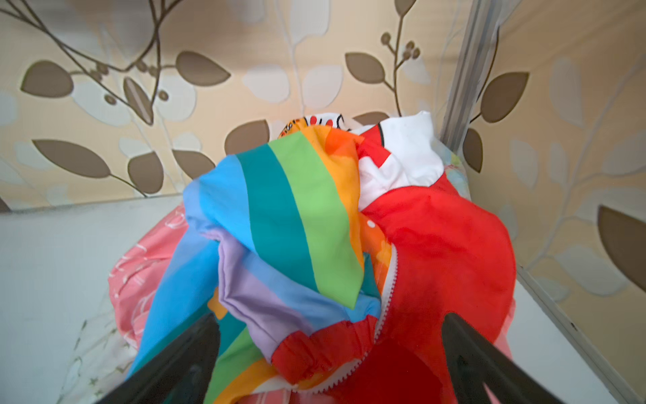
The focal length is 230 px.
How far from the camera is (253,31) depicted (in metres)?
0.358

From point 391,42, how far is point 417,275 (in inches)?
14.60

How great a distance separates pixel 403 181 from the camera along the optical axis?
23.0cm

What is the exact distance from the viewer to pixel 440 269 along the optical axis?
18.3 centimetres

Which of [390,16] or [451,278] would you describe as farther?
[390,16]

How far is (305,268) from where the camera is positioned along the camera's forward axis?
0.479 feet

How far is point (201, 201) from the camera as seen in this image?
16.4cm

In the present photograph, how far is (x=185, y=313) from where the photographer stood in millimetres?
151

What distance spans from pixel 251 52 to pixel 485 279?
1.394 ft

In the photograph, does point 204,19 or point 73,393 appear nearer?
point 73,393

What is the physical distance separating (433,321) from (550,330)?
7.69 inches

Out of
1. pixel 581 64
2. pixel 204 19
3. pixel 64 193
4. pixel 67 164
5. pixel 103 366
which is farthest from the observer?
pixel 64 193

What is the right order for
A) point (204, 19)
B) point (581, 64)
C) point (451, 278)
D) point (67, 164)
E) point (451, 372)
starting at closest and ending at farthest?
point (451, 372)
point (451, 278)
point (581, 64)
point (204, 19)
point (67, 164)

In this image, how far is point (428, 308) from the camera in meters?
0.165

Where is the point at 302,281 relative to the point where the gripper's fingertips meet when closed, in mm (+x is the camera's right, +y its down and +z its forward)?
(-15, 2, 54)

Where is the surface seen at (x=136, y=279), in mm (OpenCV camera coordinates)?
(-181, 74, 214)

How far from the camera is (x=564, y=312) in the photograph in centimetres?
30.2

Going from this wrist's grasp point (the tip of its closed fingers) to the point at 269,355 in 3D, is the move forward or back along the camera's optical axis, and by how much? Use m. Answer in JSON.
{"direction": "forward", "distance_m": 0.036}

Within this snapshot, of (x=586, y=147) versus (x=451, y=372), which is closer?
(x=451, y=372)

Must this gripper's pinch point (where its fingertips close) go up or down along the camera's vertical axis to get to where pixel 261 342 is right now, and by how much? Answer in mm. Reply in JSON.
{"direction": "down", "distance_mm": 30}

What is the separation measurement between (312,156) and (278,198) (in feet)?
0.161

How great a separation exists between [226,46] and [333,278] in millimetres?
390

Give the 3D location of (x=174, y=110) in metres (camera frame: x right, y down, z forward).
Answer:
(-0.277, -0.145, 0.408)

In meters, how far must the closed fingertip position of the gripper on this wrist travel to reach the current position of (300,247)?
0.059

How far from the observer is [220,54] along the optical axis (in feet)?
1.211

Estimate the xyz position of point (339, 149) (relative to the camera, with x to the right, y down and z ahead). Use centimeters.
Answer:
(1.2, -4.2, 22.0)

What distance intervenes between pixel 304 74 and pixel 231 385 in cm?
40.7
